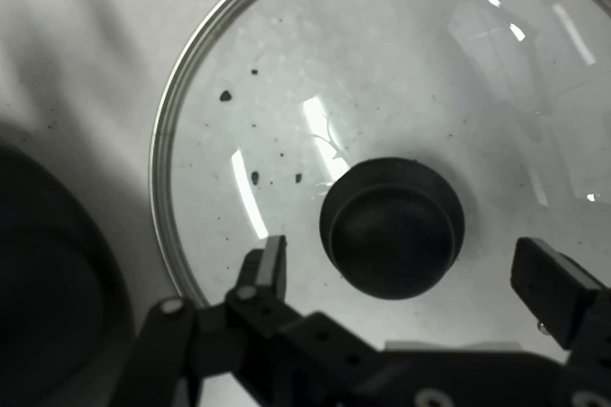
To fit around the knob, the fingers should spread 61 mm.
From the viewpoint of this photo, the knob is 158 mm away.
